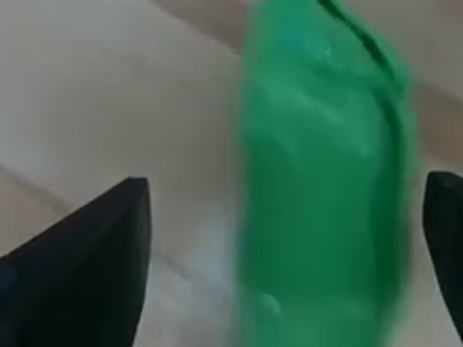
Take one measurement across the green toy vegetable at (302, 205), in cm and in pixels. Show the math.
Physical span ≈ 2.5 cm
Edge pixels: (243, 203), (407, 210)
Apparent span = sqrt((407 - 243)^2 + (210 - 203)^2) = 164 px
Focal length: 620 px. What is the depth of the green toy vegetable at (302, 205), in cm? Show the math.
Depth = focal length * physical span / apparent span = 620 * 2.5 / 164 = 9.5 cm
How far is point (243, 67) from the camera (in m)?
0.121
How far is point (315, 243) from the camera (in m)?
0.094
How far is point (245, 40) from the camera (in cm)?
12.0
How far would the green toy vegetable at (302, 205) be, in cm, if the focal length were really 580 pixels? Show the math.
Depth = focal length * physical span / apparent span = 580 * 2.5 / 164 = 8.8 cm
